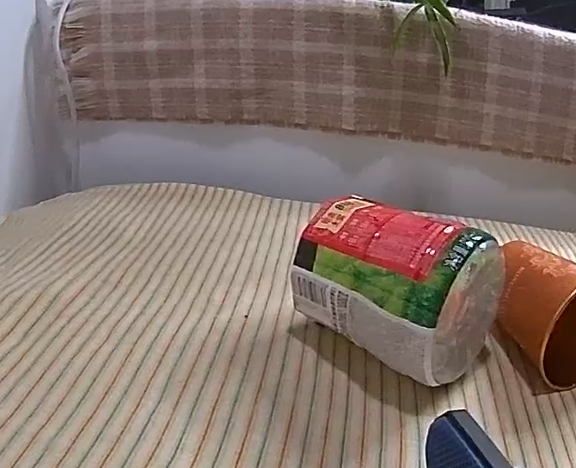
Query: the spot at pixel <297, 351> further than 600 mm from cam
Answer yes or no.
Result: no
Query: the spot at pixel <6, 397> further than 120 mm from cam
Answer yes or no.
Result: yes
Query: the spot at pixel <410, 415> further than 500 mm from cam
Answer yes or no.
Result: no
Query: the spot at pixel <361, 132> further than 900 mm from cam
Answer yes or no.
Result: no
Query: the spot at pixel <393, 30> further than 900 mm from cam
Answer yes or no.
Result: no
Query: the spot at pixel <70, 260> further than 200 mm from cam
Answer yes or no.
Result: yes
